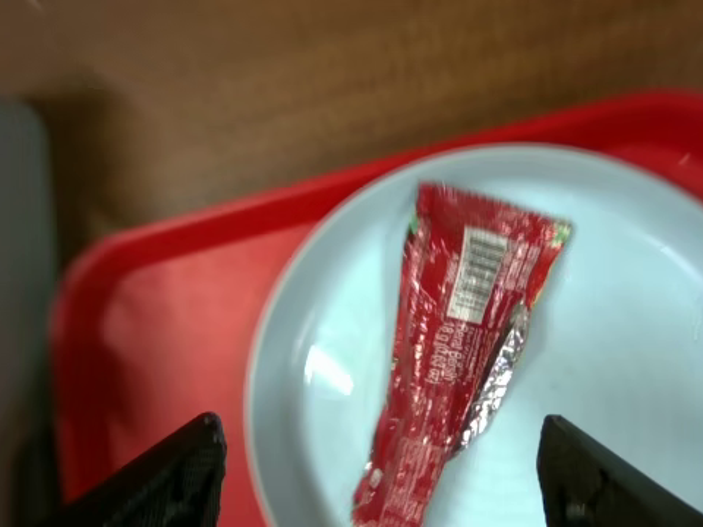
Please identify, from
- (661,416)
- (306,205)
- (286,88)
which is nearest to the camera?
(661,416)

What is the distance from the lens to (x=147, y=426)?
0.221 m

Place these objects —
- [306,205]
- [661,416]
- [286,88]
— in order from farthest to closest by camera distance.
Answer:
[286,88], [306,205], [661,416]

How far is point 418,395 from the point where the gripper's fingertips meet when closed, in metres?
0.076

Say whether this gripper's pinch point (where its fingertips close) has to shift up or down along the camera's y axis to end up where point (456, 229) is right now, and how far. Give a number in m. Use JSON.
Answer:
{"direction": "up", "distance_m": 0.046}

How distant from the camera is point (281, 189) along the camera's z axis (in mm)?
190

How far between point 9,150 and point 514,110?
9.12 inches

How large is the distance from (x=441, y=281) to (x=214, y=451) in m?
0.095

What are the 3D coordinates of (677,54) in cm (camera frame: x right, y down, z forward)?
(11.7, -7.5, 16.3)

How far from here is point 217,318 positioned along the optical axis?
0.695ft

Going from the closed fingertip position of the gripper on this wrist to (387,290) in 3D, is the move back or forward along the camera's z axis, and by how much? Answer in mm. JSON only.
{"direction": "forward", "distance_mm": 85}

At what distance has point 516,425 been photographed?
0.166 meters

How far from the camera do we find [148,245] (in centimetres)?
21.3

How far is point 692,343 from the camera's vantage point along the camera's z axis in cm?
14.6

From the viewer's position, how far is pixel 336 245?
175mm

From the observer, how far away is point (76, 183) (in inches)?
9.69

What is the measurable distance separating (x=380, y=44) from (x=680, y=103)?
0.379 feet

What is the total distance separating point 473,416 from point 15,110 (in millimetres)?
256

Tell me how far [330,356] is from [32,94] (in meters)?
0.216

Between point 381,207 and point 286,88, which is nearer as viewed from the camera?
point 381,207

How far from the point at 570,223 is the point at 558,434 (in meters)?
0.097

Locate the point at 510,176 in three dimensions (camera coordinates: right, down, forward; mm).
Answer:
(55, -30, 160)

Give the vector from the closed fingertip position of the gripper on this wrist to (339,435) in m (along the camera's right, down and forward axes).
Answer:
(-0.010, 0.033, 0.091)

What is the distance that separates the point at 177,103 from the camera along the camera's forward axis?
23.0cm

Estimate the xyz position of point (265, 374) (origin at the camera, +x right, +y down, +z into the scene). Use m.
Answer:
(-0.032, 0.042, 0.182)

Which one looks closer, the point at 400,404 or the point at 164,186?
the point at 400,404
